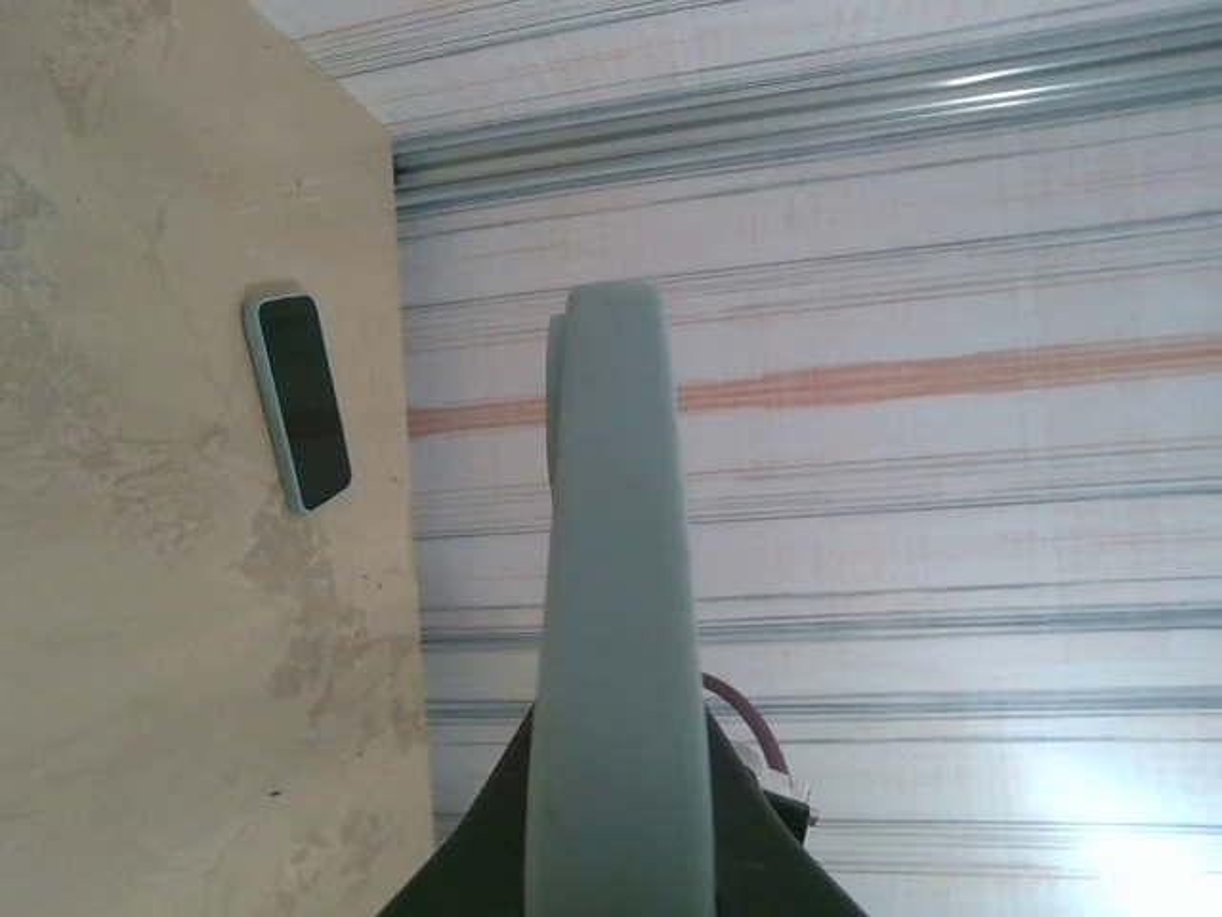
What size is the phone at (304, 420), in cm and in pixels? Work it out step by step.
True size ≈ 14.7 cm
Endpoints: (276, 297), (324, 502)
Apparent size = √((324 - 276)² + (502 - 297)²) = 211 px
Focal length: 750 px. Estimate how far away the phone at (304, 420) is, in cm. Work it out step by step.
Depth = focal length × true size / apparent size = 750 × 14.7 / 211 = 52.3 cm
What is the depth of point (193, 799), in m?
0.408
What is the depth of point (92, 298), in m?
0.367
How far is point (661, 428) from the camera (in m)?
0.083
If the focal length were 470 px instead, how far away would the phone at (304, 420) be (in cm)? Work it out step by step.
Depth = focal length × true size / apparent size = 470 × 14.7 / 211 = 32.7 cm
